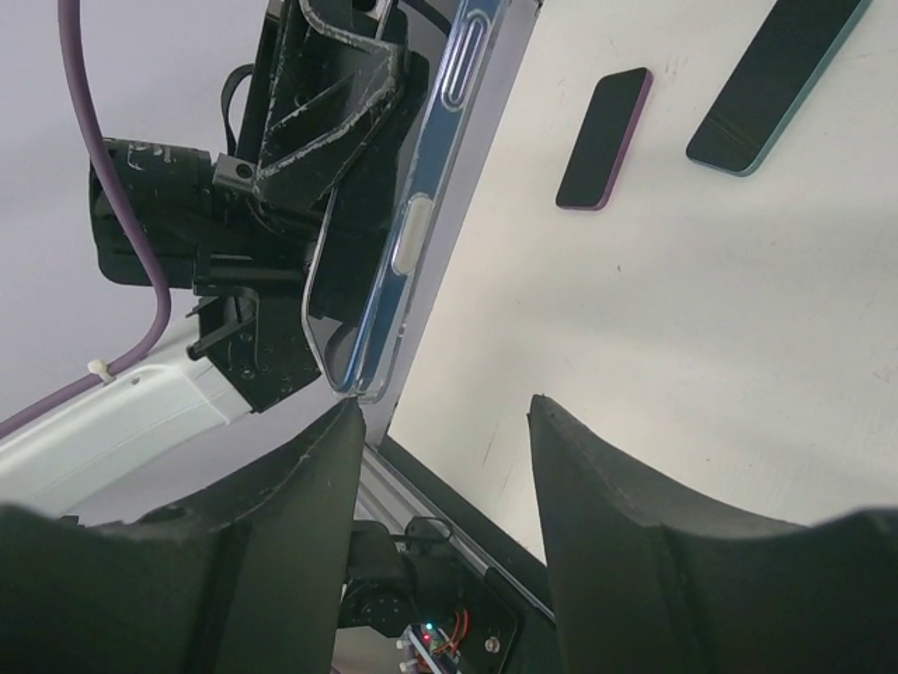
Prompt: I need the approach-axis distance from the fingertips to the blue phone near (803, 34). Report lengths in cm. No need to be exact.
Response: approx. 36 centimeters

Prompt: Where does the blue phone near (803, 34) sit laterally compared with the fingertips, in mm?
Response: 266 millimeters to the right

